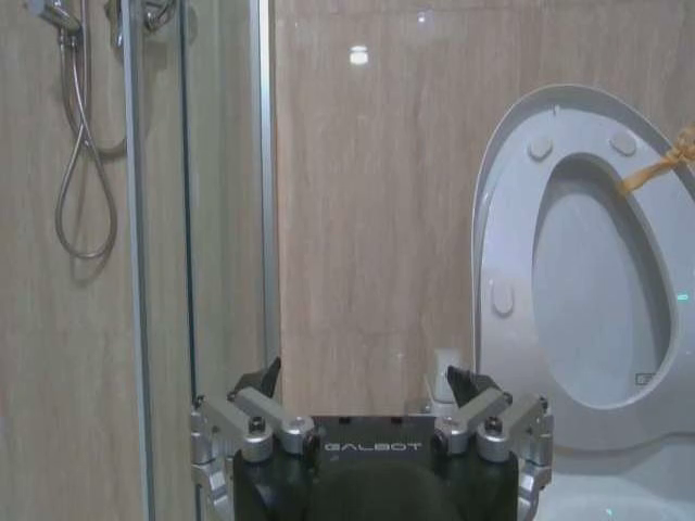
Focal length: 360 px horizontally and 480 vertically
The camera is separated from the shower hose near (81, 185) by 90.9 cm.
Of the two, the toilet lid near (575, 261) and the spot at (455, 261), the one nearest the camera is the toilet lid near (575, 261).
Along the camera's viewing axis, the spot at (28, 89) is 91.6 cm out.
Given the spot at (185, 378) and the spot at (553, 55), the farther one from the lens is the spot at (553, 55).
